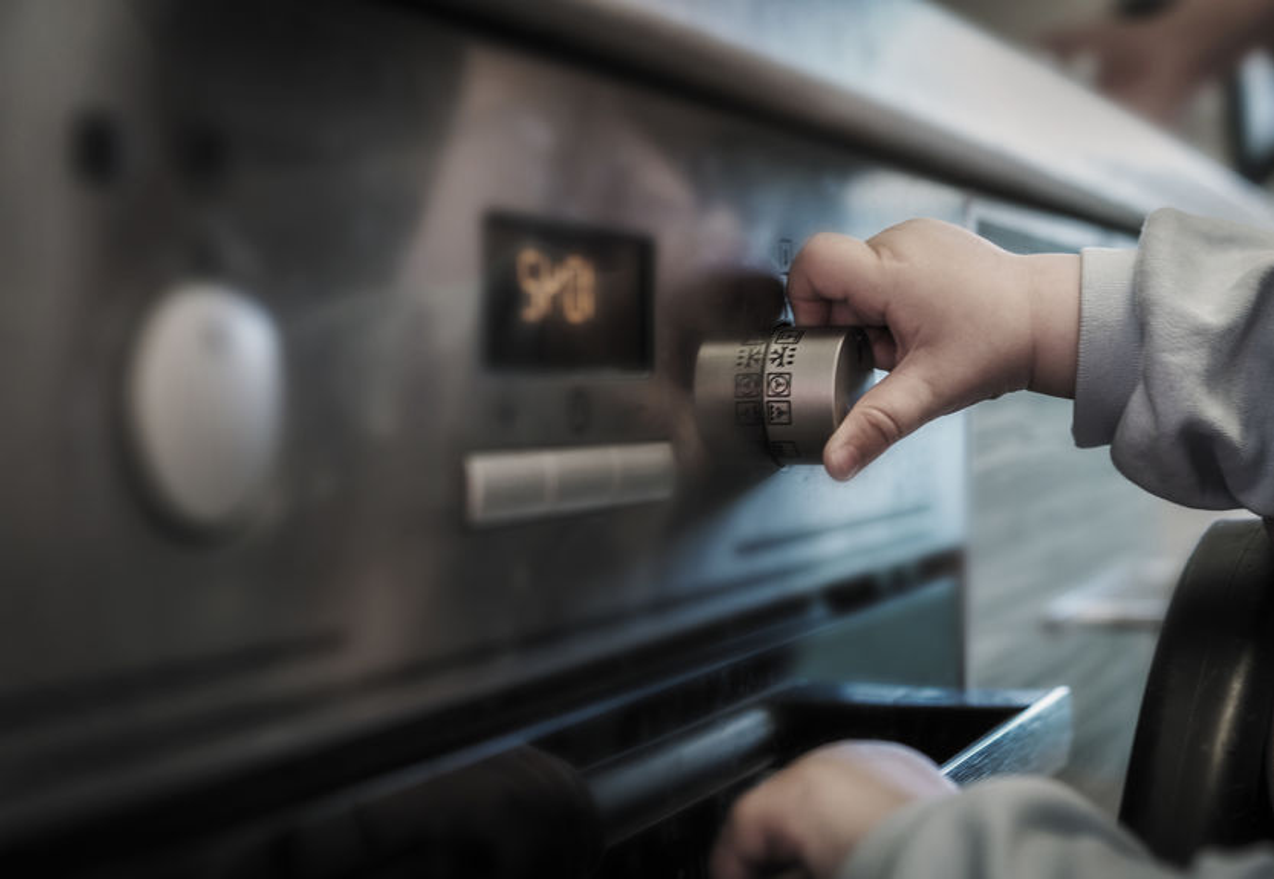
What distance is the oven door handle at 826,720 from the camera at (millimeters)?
547
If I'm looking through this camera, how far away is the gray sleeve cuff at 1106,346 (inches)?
21.4
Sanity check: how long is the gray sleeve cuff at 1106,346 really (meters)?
0.067
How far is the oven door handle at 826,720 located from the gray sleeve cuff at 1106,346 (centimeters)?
16.0
